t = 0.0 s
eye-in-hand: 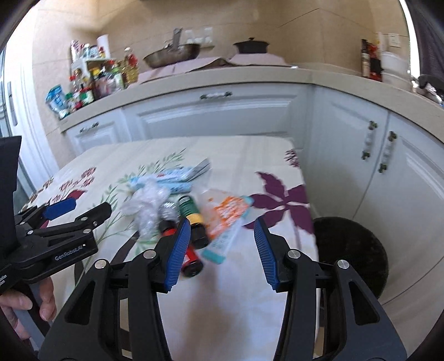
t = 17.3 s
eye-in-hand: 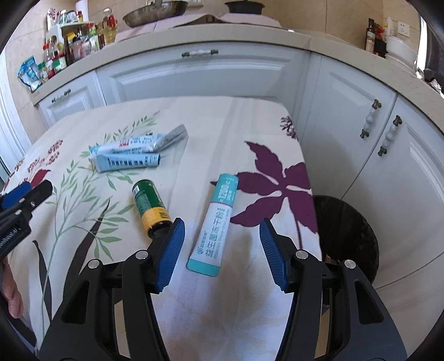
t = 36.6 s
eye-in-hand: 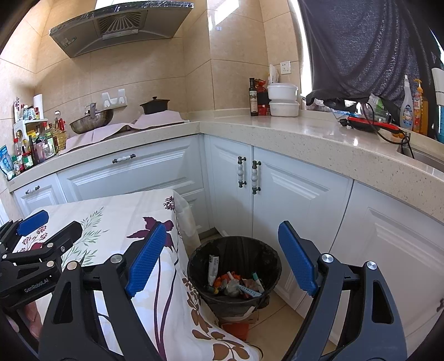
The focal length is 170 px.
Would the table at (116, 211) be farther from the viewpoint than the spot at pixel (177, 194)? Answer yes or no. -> No
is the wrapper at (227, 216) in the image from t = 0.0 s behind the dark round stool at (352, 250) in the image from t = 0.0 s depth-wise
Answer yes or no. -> No
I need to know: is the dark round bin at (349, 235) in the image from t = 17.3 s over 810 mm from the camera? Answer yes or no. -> No
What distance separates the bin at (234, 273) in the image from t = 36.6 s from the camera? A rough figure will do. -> Roughly 542 mm
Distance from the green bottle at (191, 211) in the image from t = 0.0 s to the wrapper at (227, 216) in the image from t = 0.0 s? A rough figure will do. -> Roughly 42 mm
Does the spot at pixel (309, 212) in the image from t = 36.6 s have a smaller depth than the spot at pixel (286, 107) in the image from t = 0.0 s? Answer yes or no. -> Yes
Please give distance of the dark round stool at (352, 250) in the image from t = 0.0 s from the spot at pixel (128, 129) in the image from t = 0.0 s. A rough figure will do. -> Roughly 920 mm
